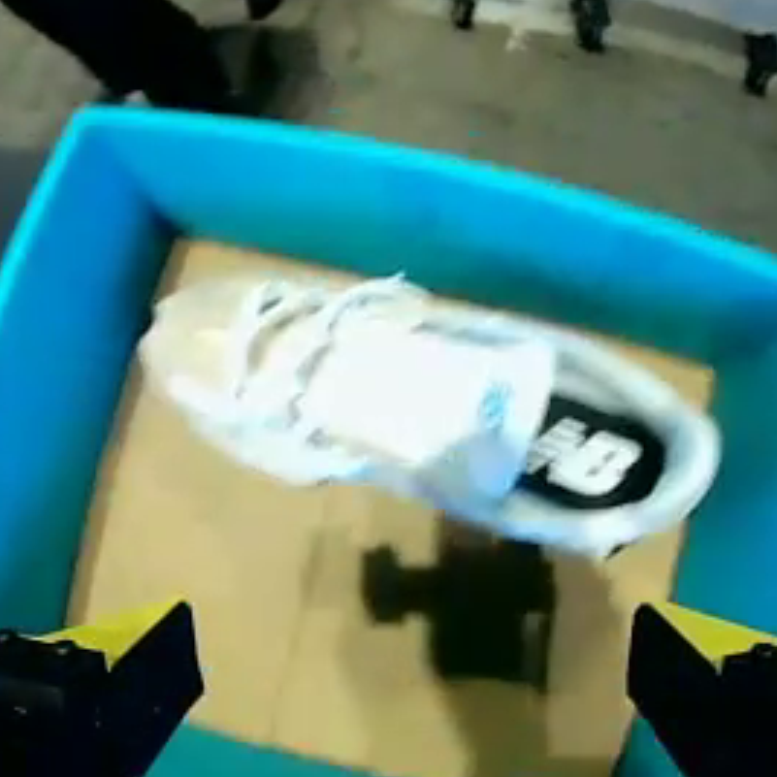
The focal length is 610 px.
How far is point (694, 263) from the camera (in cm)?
24.2
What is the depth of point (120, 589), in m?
0.323
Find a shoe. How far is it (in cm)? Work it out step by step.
Location: (417, 397)
Edges: (407, 495), (457, 301)
Size in pixels = sqrt((457 - 407)**2 + (495 - 301)**2) = 200 px
True size ~ 8.3 cm
Depth = focal length * true size / size in pixels = 610 * 8.3 / 200 = 25.3 cm
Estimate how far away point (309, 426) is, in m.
0.249
